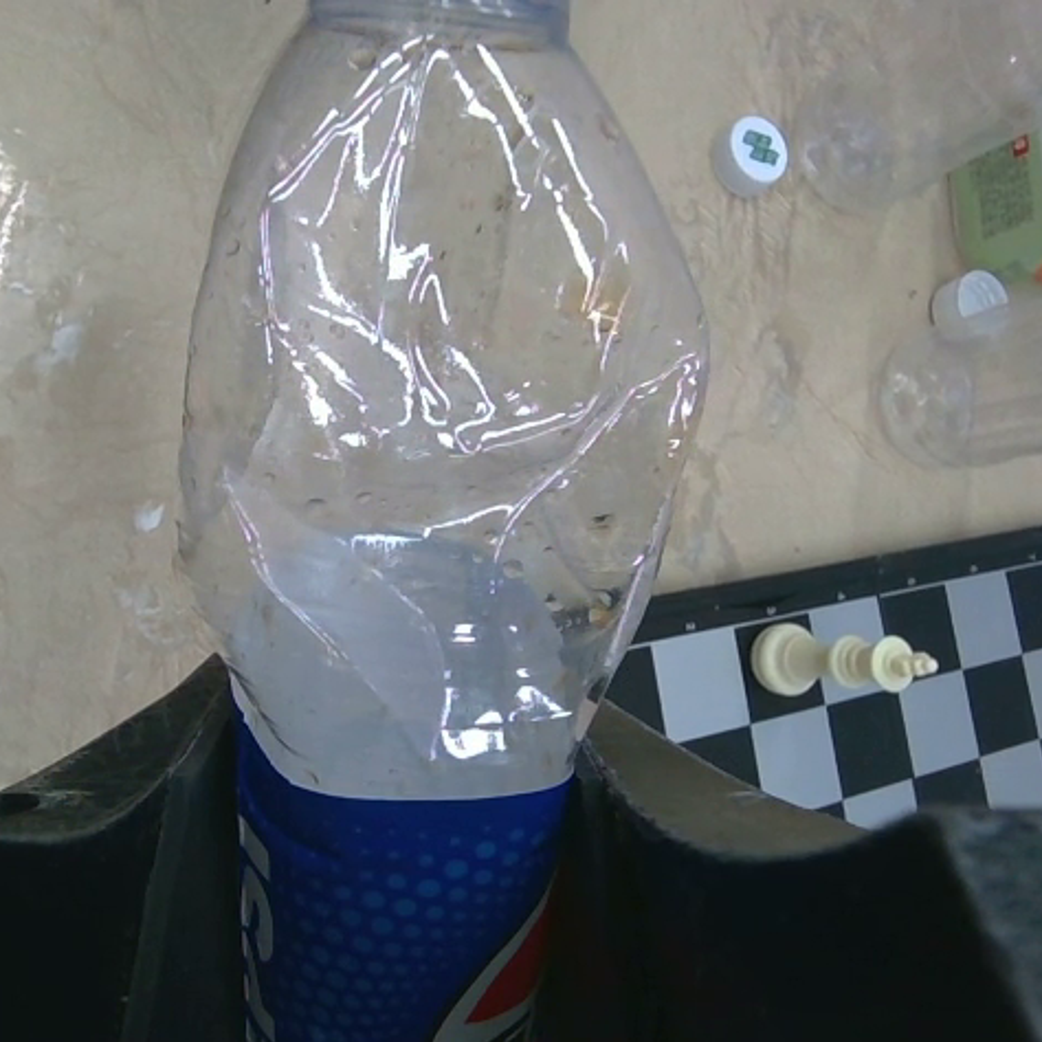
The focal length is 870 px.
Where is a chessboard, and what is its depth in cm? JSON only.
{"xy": [983, 735], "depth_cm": 34.6}
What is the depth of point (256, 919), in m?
0.098
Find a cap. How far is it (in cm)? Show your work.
Position in the image: (748, 152)
Edge pixels: (722, 184), (777, 129)
Size in pixels = sqrt((777 - 722)**2 + (184 - 129)**2) = 78 px
Actual size ~ 3.3 cm
Distance = focal length * actual size / size in pixels = 870 * 3.3 / 78 = 36.8 cm
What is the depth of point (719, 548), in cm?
33.9
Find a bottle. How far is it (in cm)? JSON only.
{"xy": [451, 341], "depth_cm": 7.2}
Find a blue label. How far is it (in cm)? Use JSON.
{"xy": [377, 906], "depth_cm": 8.3}
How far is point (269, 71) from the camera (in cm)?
29.6
